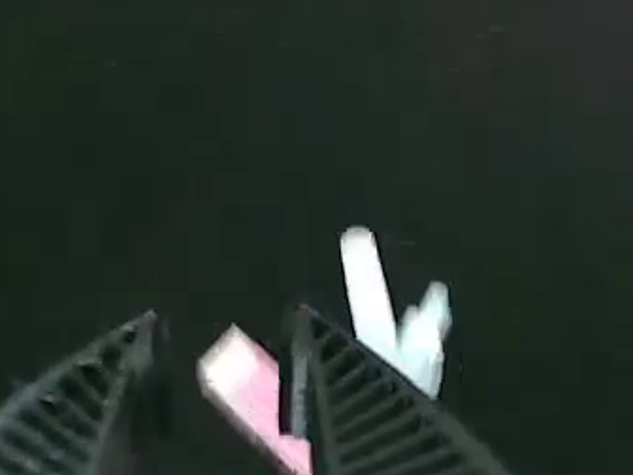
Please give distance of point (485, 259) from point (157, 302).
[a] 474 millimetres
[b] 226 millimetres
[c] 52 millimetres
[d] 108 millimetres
d

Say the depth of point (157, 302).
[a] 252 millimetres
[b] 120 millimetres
a

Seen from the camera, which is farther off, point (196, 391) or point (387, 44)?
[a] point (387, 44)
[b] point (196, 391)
a

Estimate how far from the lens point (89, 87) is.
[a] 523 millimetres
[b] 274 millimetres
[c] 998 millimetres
b

